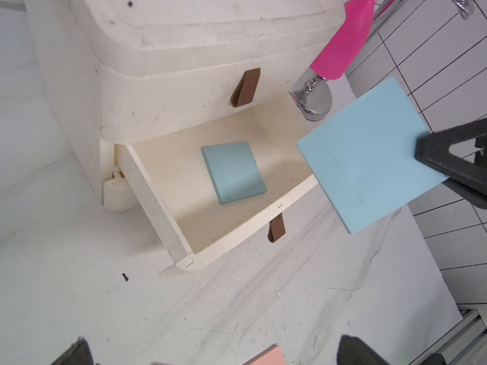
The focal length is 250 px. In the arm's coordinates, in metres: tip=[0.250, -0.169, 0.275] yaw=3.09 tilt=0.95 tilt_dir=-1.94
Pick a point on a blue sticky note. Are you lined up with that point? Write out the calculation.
Blue sticky note: pixel (357, 151)
Spot straight below the gripper: (126, 332)
Offset right in the image ≈ 0.107 m
Offset up in the image ≈ 0.108 m
Image right, in the arm's axes = (cos(yaw), sin(yaw)) = (cos(3.09), sin(3.09)) = (-0.999, 0.052)
Image up, in the arm's axes = (-sin(yaw), cos(yaw)) = (-0.052, -0.999)
Move = offset right * image right + offset up * image up = 0.107 * (-0.999, 0.052) + 0.108 * (-0.052, -0.999) = (-0.113, -0.102) m
Goal = tip + move = (0.250, -0.169) + (-0.113, -0.102) = (0.137, -0.271) m
Distance to move = sqrt((-0.113)^2 + (-0.102)^2) = 0.152 m
Lined up (within 0.02 m)? 0.152 >= 0.02, so no
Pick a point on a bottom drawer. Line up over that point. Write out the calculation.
Bottom drawer: pixel (166, 168)
Spot straight below the gripper: (126, 332)
Offset right in the image ≈ 0.014 m
Offset up in the image ≈ 0.168 m
Image right, in the arm's axes = (cos(yaw), sin(yaw)) = (cos(3.09), sin(3.09)) = (-0.999, 0.052)
Image up, in the arm's axes = (-sin(yaw), cos(yaw)) = (-0.052, -0.999)
Move = offset right * image right + offset up * image up = 0.014 * (-0.999, 0.052) + 0.168 * (-0.052, -0.999) = (-0.023, -0.167) m
Goal = tip + move = (0.250, -0.169) + (-0.023, -0.167) = (0.227, -0.336) m
Distance to move = sqrt((-0.023)^2 + (-0.167)^2) = 0.169 m
Already lined up (within 0.02 m)? 0.169 >= 0.02, so no
